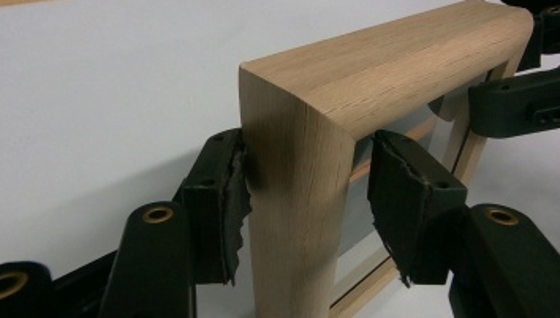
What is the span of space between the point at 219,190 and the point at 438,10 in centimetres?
11.2

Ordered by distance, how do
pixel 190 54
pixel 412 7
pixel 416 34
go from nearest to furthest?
1. pixel 416 34
2. pixel 190 54
3. pixel 412 7

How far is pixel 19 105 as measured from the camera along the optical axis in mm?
188

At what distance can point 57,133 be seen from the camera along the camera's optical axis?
0.18 meters

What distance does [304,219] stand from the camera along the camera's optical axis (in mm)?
87

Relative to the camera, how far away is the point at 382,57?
0.09 meters

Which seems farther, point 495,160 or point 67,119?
point 495,160

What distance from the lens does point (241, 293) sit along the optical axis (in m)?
0.16

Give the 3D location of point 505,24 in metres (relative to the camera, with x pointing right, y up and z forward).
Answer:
(0.074, 0.044, 0.110)

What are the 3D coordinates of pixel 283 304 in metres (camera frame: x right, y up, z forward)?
(0.001, -0.046, 0.110)

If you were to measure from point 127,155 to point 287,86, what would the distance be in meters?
0.14

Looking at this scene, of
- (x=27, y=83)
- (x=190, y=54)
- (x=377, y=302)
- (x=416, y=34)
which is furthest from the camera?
(x=190, y=54)

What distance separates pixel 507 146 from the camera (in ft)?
0.90

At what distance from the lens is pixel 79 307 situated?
63 millimetres

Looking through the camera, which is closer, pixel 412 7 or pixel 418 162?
pixel 418 162

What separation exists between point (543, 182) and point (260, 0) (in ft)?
0.90

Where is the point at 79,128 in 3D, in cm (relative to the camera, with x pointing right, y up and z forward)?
(-11.2, 1.7, 18.9)

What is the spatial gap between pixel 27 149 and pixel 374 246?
0.585 ft

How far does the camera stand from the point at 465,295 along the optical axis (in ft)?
0.22

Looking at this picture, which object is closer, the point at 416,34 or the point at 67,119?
the point at 416,34

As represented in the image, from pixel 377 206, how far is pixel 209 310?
0.10m

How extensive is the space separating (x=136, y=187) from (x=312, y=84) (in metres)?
0.13

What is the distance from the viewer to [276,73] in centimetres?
8.4
